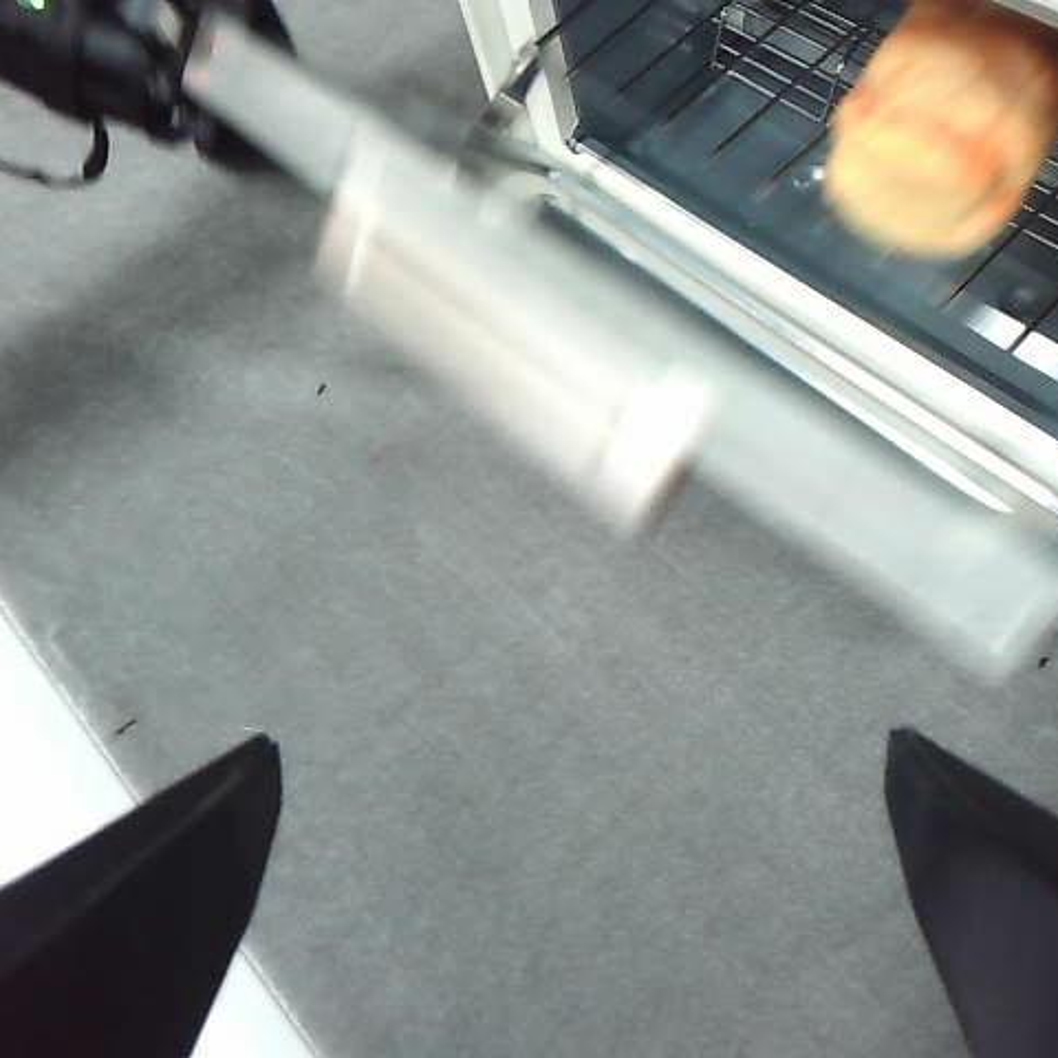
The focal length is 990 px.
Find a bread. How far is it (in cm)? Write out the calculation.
Position in the image: (951, 120)
Endpoints: (858, 82), (1037, 172)
Apparent size = √((1037 - 858)² + (172 - 82)²) = 200 px
True size ≈ 5.7 cm
Depth = focal length × true size / apparent size = 990 × 5.7 / 200 = 28.2 cm
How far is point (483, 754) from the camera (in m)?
0.355
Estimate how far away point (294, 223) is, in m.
0.493
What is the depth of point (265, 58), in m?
0.341
